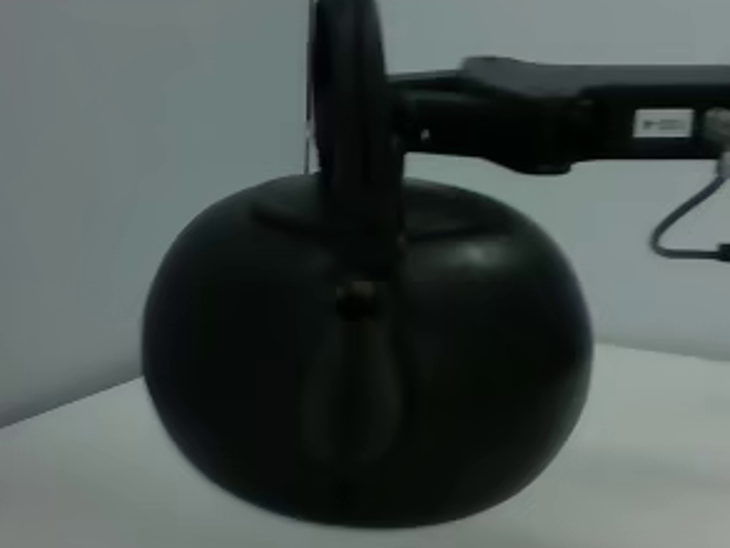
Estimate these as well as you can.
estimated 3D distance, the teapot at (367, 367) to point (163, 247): 470 mm
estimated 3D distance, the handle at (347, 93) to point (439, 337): 63 mm
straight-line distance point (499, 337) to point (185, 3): 481 mm
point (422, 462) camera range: 372 mm
